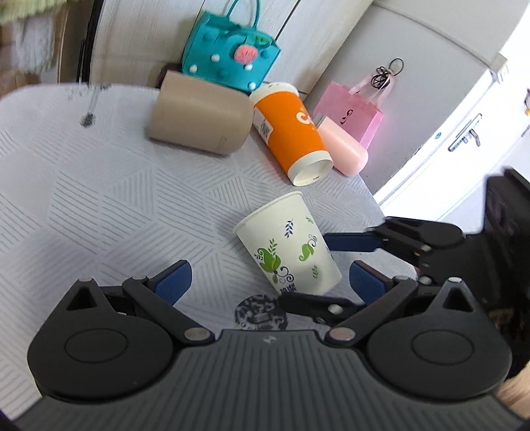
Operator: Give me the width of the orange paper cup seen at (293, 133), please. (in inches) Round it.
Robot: 3 inches
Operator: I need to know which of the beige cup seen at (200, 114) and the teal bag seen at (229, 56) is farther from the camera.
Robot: the teal bag
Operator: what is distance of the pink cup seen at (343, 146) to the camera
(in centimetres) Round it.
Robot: 38 centimetres
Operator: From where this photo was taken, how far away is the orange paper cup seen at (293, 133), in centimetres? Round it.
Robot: 30 centimetres
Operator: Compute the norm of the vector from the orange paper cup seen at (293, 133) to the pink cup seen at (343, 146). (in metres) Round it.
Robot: 0.12 metres
